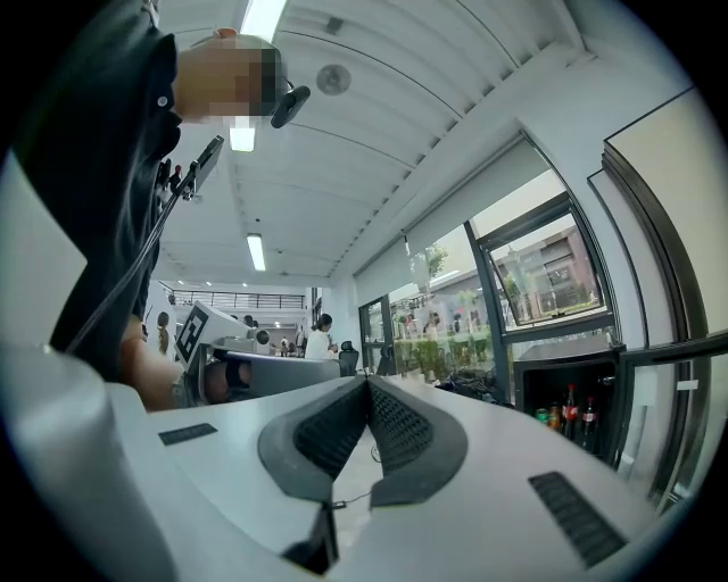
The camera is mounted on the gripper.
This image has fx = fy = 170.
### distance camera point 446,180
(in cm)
144.8 cm

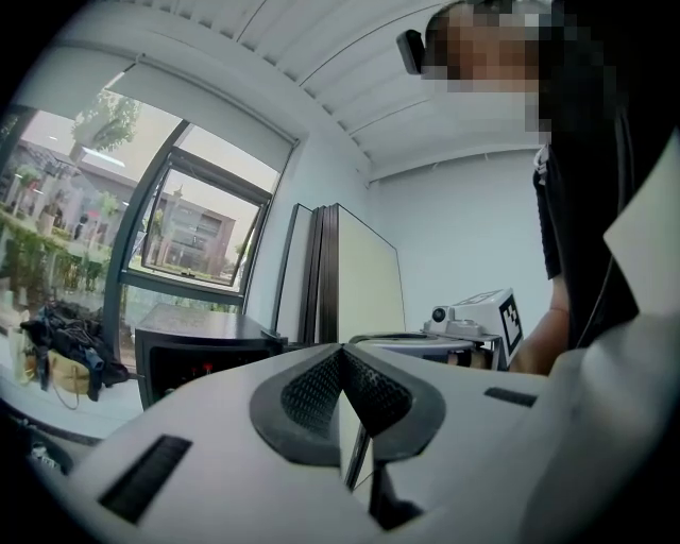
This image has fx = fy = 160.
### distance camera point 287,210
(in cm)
106.0 cm

